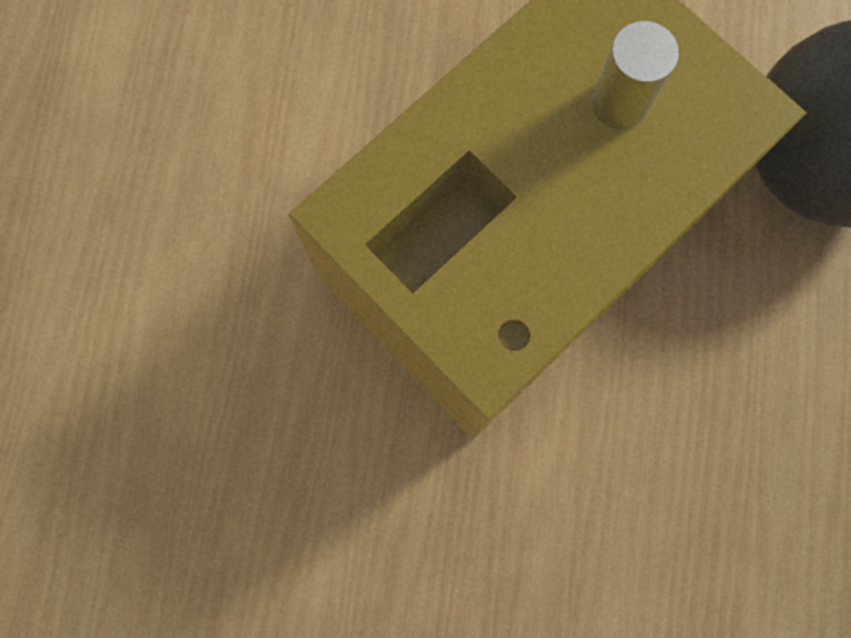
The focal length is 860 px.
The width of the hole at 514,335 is 0.9 cm.
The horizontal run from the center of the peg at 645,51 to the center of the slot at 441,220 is 6.1 cm.
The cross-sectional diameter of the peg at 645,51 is 1.6 cm.
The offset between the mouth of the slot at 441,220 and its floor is 2.0 cm.
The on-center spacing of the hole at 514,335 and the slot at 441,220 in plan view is 3.7 cm.
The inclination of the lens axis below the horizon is 78°.
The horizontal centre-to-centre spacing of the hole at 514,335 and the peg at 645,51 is 7.3 cm.
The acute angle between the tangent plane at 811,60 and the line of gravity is 39°.
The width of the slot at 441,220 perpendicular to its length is 1.9 cm.
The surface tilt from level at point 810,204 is 90°.
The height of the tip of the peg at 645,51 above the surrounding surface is 2.9 cm.
